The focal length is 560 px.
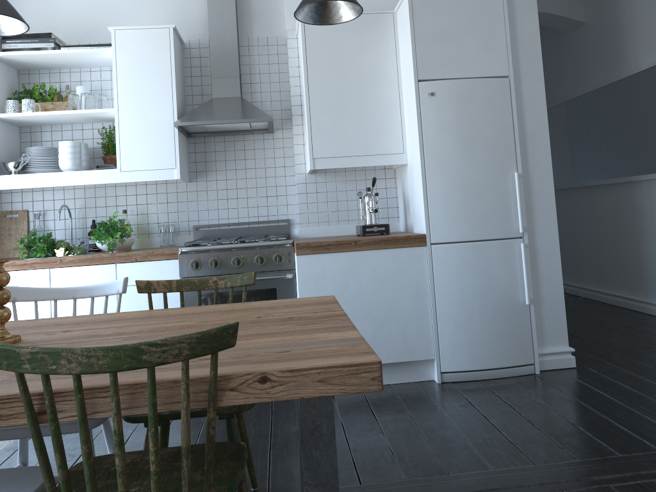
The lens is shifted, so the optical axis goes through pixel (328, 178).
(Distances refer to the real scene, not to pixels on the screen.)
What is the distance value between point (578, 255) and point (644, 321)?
145 cm

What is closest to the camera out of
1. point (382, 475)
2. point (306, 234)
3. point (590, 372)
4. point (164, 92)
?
point (382, 475)

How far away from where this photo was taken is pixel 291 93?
13.4 ft

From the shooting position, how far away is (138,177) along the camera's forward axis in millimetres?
3704

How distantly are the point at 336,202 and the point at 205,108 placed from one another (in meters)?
1.12

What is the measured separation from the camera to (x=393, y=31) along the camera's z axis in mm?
3775

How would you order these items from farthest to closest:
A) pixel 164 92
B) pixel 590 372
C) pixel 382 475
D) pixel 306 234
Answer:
pixel 306 234 > pixel 164 92 > pixel 590 372 > pixel 382 475

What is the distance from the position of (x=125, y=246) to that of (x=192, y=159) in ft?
2.61

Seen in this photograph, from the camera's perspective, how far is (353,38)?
12.3ft

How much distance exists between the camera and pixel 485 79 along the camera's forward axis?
345cm

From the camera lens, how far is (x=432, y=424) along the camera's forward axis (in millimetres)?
2691

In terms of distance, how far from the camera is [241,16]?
166 inches

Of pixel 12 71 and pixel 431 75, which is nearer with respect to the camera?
pixel 431 75

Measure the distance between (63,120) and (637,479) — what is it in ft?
12.5

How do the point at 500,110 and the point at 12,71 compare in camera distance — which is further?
the point at 12,71

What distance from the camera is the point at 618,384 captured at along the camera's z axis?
3085mm

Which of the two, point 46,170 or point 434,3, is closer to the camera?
point 434,3

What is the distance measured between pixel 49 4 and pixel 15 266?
6.32 feet

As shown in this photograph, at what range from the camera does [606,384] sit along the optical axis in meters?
3.11

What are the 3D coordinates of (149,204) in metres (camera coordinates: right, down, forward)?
(-1.29, 0.19, 4.07)

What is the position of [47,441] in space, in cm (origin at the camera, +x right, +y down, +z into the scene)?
(-139, 131, 280)

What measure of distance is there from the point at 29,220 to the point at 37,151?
544 mm

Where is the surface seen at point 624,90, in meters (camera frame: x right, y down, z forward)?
(2.62, -0.78, 4.98)
